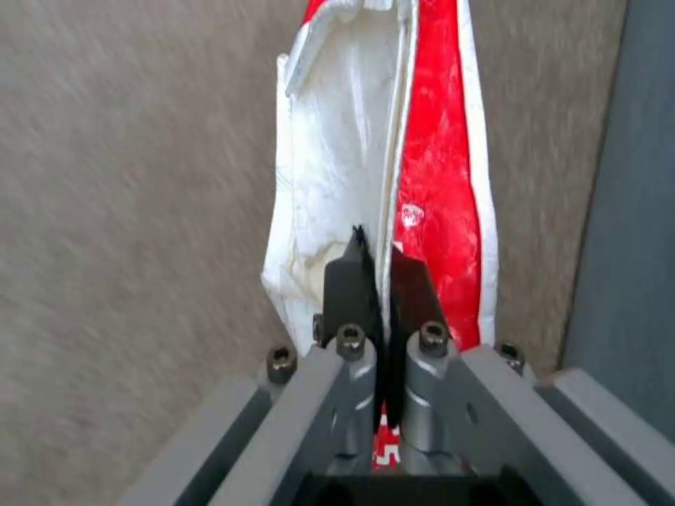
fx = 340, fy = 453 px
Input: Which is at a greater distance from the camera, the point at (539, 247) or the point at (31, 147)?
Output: the point at (539, 247)
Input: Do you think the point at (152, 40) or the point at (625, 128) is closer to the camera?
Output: the point at (152, 40)
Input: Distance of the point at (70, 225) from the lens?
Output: 14.4 cm
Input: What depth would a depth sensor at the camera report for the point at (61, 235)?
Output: 14.3 cm
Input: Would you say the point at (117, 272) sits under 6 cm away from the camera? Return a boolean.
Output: false
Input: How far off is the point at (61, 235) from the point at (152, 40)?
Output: 7.6 cm
